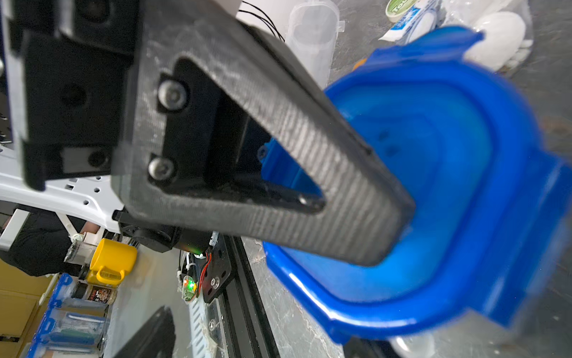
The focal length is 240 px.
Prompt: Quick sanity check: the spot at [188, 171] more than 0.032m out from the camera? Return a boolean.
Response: true

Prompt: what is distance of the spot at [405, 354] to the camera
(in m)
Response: 0.176m or so.

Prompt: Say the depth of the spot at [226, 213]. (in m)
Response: Looks like 0.064m.

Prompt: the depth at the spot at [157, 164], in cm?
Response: I'd estimate 6.8cm.

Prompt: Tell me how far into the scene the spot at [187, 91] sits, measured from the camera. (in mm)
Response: Roughly 65mm from the viewpoint.

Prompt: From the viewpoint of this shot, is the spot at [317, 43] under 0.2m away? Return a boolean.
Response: false

